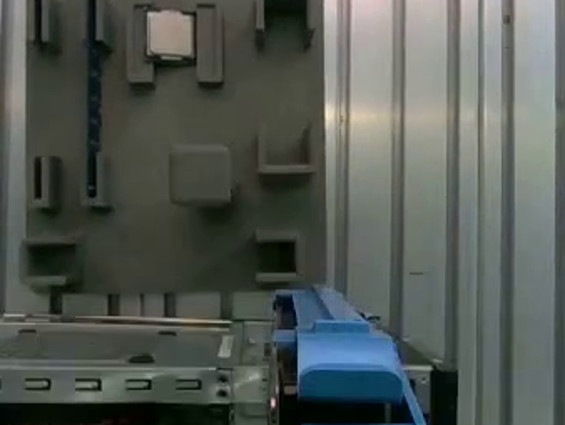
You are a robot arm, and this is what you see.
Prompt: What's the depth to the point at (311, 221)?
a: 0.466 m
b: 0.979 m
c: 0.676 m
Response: a

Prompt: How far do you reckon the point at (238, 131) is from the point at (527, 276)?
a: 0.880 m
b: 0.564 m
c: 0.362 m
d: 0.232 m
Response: d

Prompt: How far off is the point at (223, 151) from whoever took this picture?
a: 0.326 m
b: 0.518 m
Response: a

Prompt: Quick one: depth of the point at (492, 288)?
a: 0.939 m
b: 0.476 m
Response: b

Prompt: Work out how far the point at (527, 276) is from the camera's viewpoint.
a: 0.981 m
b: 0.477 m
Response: b

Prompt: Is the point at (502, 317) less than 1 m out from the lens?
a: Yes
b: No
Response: a

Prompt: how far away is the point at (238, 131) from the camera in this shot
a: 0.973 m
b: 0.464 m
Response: b

